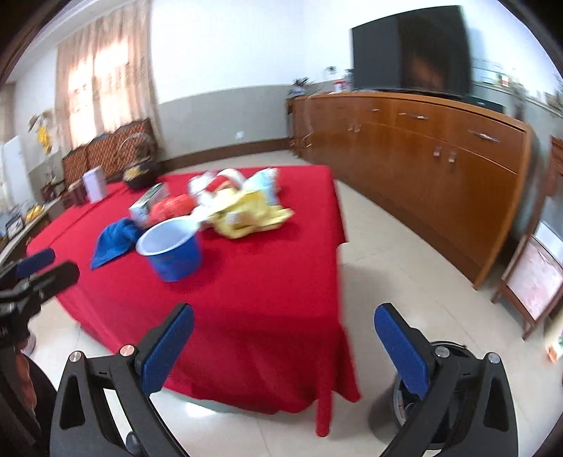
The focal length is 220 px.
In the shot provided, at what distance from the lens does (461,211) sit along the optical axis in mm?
735

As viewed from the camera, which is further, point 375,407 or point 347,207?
point 347,207

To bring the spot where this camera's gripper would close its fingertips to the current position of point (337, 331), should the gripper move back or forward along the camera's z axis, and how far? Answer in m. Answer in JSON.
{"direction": "forward", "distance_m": 0.066}

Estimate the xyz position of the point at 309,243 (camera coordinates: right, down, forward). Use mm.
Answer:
(34, 2, 293)

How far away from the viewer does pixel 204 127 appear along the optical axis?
237.1 centimetres

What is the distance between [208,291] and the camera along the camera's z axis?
232 millimetres

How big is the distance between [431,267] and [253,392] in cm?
93.2

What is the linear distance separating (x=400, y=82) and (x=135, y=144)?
262.7 cm

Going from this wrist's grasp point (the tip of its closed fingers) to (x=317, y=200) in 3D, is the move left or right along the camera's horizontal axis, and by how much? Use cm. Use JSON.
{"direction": "right", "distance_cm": 6.3}

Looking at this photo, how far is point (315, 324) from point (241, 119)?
9.448ft

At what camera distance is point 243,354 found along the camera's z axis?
0.785ft

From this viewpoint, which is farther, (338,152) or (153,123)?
(153,123)

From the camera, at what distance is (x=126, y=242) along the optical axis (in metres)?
0.31

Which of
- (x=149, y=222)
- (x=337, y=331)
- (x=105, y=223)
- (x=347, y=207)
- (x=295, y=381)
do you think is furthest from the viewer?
(x=347, y=207)

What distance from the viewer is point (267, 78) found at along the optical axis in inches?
87.61

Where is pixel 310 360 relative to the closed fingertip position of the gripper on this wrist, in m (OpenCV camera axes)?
(0.028, 0.095, 0.086)

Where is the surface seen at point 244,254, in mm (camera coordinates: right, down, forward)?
(-52, 16, 283)

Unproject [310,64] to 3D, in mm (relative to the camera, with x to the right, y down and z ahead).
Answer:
(350, -2349, 2120)

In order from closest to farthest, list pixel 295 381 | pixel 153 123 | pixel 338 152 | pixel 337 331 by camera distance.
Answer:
pixel 337 331 → pixel 295 381 → pixel 338 152 → pixel 153 123

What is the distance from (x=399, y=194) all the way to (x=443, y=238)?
380 millimetres

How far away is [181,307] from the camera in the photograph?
9.7 cm

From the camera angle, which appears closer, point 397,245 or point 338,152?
point 397,245

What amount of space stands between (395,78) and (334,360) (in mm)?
1707

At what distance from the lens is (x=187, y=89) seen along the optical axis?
200.8 centimetres

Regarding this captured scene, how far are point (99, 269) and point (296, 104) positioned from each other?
244.1cm

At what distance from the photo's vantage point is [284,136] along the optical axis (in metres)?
2.76

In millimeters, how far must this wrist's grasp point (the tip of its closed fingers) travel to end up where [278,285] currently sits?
105
